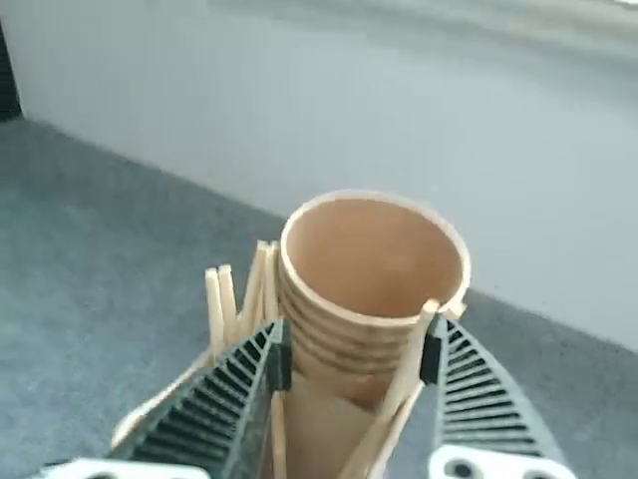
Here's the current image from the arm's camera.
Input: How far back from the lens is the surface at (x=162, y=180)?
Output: roughly 55 cm
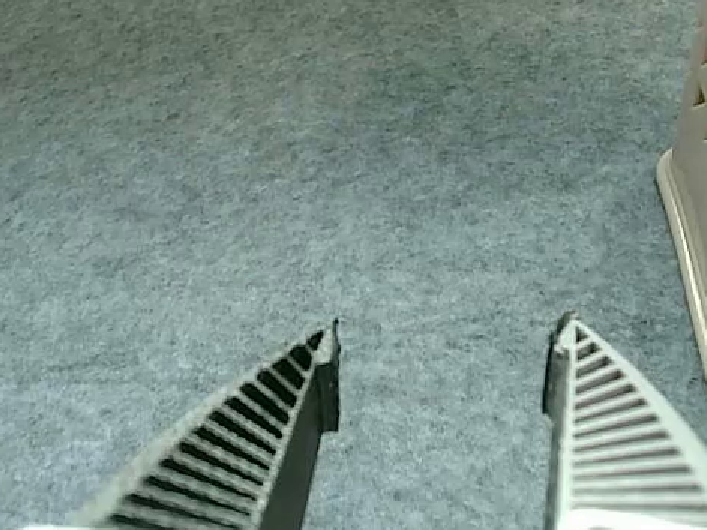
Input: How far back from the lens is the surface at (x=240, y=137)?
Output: roughly 31 cm
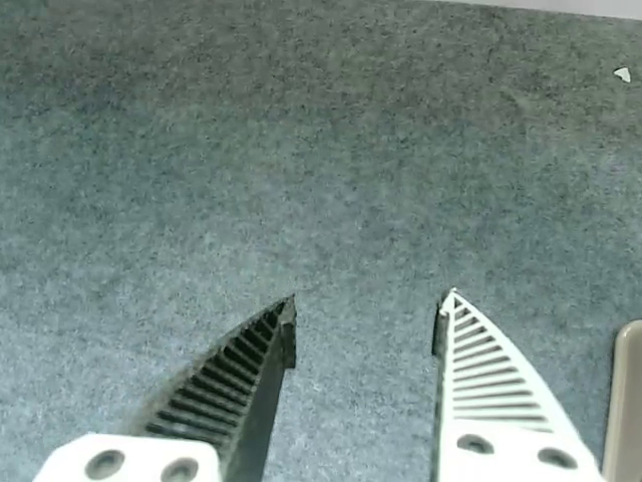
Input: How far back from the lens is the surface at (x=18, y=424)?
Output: roughly 29 cm
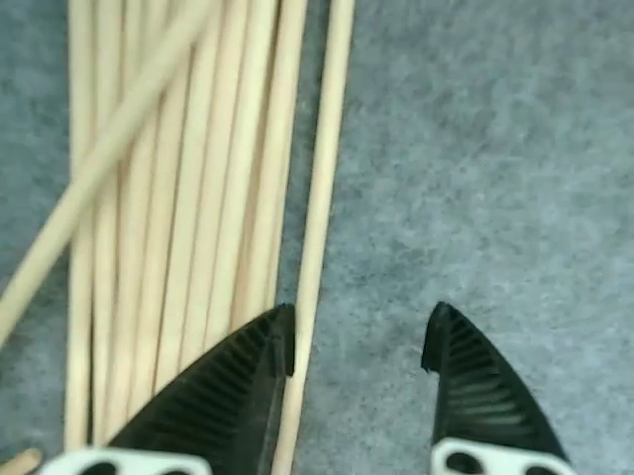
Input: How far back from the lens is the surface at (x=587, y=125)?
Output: roughly 13 cm
